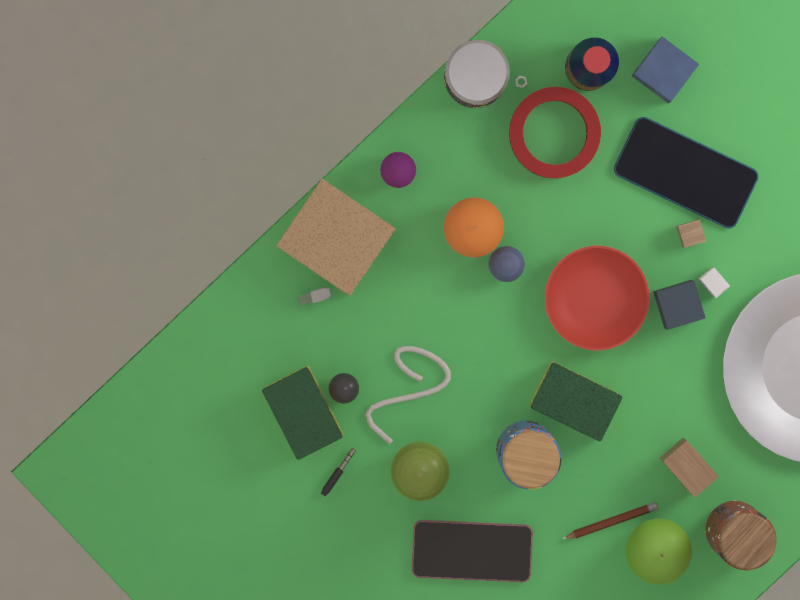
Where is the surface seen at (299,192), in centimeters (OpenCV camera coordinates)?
(-15.3, -16.4, 423.5)

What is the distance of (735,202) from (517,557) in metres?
0.49

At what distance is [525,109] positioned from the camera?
327.4 cm

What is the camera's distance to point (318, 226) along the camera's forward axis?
3260mm

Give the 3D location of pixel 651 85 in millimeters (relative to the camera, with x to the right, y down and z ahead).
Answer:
(295, -251, 3258)

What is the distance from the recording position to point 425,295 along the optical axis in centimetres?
330.3

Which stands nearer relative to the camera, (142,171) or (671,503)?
(671,503)

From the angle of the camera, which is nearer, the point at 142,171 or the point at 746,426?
the point at 746,426

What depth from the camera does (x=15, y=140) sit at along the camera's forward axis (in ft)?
13.89

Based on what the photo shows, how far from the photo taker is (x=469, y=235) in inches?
127.46

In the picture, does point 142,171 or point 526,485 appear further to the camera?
point 142,171

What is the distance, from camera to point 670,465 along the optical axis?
10.693ft

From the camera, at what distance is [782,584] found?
13.940ft

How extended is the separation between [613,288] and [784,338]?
0.21m

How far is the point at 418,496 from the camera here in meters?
3.26

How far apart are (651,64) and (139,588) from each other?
868 mm

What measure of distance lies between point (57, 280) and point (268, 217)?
1.102 ft

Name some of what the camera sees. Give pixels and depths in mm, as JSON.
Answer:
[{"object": "plug", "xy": [315, 296], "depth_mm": 3291}, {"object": "jar", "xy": [528, 455], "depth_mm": 3157}]
